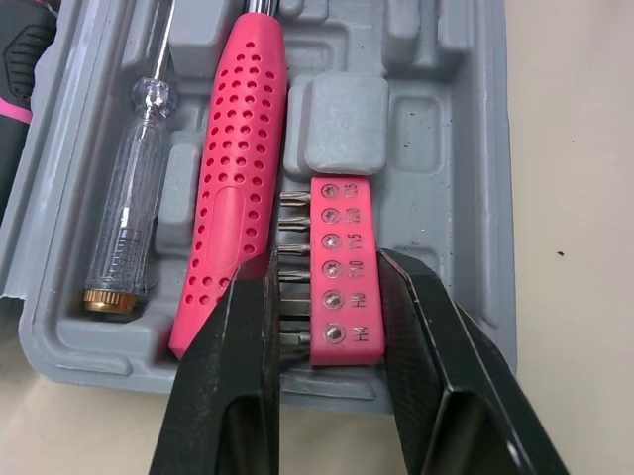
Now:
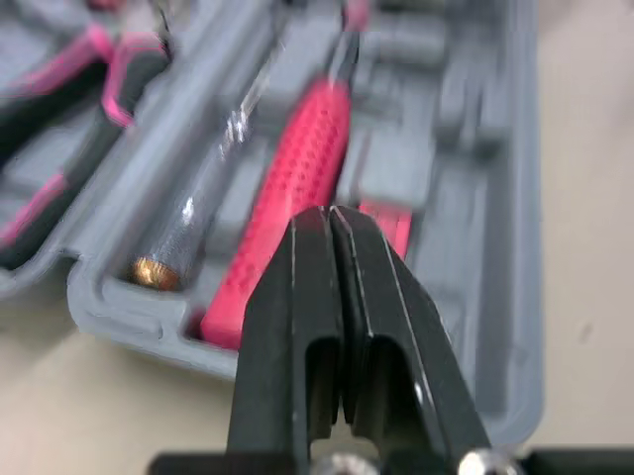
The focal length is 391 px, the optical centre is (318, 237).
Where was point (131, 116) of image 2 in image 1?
[28, 109]
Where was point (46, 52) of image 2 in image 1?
out of view
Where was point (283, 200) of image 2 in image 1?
[226, 193]
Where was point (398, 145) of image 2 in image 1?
[344, 95]
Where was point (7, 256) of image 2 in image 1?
out of view
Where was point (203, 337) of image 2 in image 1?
[175, 357]
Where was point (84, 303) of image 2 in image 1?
[44, 353]
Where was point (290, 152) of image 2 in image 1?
[223, 131]
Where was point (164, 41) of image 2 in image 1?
out of view
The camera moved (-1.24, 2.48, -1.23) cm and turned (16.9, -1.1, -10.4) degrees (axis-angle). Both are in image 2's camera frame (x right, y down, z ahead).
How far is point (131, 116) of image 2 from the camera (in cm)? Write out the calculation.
Same point in image 1: (28, 109)
Lens distortion: small
With the camera's turn undone = (28, 109) rotated by (-16.9, 1.1, 10.4) degrees = (74, 184)
Parallax in y = 184 - 116 = 68 px
Pixels from centre = 184 - 237 = -53 px
Depth = (focal length × move down - pixels from centre × move ahead) / parallax = (391 × 2.48 - (-53) × (-1.23)) / 68 = (969.68 - 65.19) / 68 = 904.49 / 68 = 13.3 cm
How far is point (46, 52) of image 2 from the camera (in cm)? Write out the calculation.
Same point in image 1: out of view, so can't triangulate
Estimated depth ≈ 17.5 cm
